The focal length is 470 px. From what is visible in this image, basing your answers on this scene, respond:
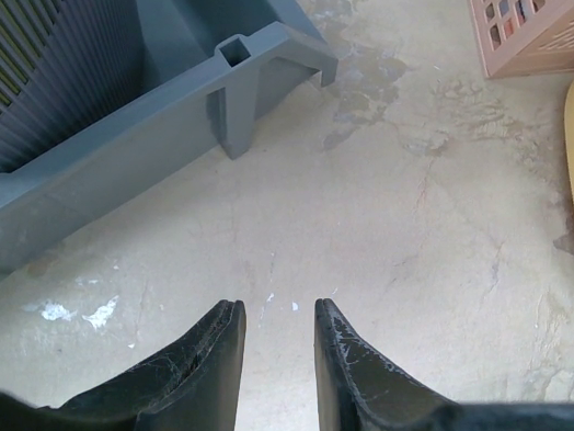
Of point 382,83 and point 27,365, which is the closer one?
point 27,365

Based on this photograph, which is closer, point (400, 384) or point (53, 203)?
point (400, 384)

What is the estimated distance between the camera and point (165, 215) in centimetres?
39.8

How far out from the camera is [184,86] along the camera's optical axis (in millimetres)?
244

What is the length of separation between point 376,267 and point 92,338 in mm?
242

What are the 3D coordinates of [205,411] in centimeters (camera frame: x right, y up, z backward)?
(-1.5, -3.5, -8.4)

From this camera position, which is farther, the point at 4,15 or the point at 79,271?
the point at 79,271

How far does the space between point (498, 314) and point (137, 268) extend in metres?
0.32

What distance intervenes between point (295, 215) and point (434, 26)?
0.23m

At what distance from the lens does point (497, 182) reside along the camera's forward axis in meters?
0.44

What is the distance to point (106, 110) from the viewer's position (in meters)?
0.31

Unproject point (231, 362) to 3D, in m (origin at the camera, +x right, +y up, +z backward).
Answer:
(-0.014, -0.037, -0.117)

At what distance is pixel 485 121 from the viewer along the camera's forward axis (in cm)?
44.7

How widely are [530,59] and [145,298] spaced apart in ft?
1.30

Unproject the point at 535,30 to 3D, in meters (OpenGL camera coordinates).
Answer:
(0.202, 0.150, -0.379)

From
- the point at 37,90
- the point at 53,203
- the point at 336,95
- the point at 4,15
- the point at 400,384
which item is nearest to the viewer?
the point at 400,384

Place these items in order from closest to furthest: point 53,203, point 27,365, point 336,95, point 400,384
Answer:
1. point 400,384
2. point 53,203
3. point 27,365
4. point 336,95

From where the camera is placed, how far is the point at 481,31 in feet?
1.49

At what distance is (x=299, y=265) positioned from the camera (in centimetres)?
40.4

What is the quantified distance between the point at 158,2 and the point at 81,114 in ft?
0.67

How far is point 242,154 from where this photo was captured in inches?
16.06

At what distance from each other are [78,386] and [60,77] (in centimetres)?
25.3

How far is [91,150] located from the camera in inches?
9.10
